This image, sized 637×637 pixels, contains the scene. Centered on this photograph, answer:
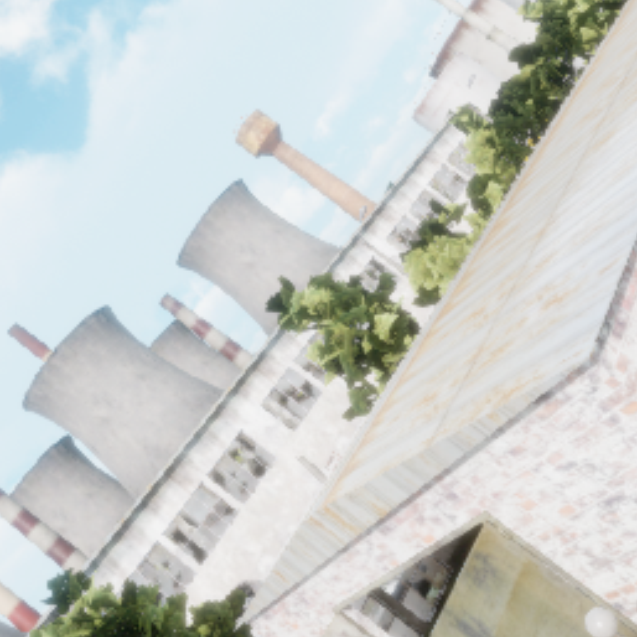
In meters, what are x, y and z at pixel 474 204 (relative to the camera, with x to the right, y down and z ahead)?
(6.57, -4.96, 34.44)

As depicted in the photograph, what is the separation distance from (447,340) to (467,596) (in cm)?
488

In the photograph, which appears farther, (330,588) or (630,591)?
(330,588)

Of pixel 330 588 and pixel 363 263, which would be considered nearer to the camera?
pixel 330 588

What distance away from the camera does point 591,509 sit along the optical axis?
1074cm

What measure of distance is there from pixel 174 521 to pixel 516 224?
32.7 meters

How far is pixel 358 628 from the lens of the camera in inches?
635

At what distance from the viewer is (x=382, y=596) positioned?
2021 centimetres

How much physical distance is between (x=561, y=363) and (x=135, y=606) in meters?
15.4

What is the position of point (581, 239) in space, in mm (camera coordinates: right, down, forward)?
(3938, -1237, 12370)

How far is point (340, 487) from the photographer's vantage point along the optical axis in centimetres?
1346

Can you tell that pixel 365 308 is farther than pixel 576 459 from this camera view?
Yes

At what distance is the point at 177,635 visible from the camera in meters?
22.2

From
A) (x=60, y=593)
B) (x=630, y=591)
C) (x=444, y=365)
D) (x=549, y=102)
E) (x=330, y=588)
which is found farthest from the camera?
(x=549, y=102)

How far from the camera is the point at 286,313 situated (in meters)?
30.9

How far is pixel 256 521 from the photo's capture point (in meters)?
43.2

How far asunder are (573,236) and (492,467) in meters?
4.06

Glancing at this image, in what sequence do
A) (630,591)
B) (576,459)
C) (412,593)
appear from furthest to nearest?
(412,593) > (630,591) > (576,459)

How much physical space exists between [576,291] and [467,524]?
3.90 metres

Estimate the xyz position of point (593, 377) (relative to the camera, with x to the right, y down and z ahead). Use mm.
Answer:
(3086, 649, 9343)

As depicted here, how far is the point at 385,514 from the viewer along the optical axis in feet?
41.6

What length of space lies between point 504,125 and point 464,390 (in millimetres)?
32263

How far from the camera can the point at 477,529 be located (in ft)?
72.3
